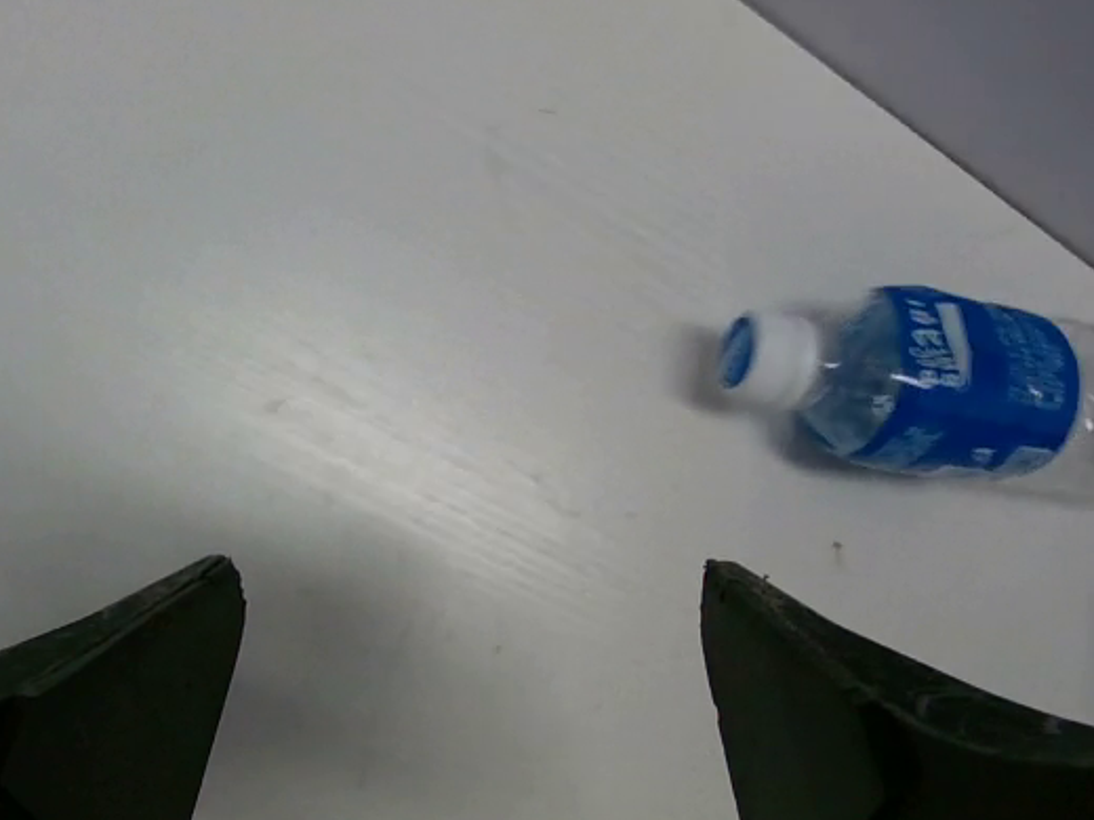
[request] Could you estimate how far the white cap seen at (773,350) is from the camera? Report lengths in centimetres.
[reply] 26.6
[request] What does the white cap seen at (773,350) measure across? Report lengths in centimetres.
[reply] 3.2
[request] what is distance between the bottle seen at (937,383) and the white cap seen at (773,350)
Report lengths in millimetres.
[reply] 51
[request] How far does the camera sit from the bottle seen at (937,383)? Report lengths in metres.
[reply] 0.258
